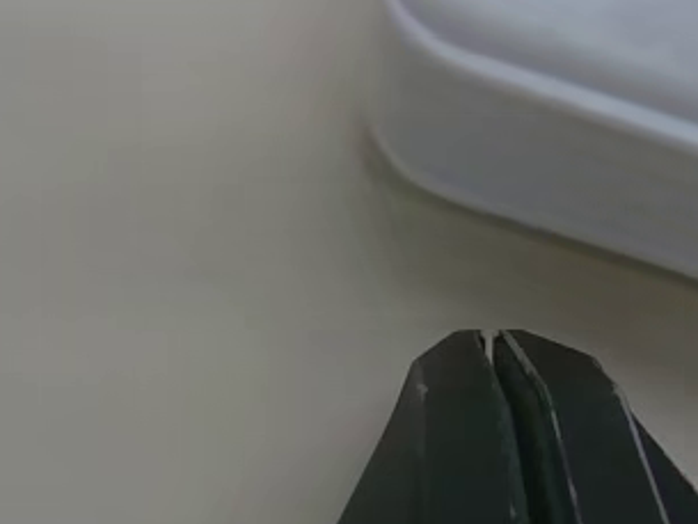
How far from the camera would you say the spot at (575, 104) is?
8.7 cm
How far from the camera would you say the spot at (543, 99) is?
8.8 cm
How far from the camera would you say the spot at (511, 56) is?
8.8 cm
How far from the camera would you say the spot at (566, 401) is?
7.2 cm
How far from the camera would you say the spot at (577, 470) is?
6.4 cm
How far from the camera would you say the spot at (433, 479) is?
6.5 cm
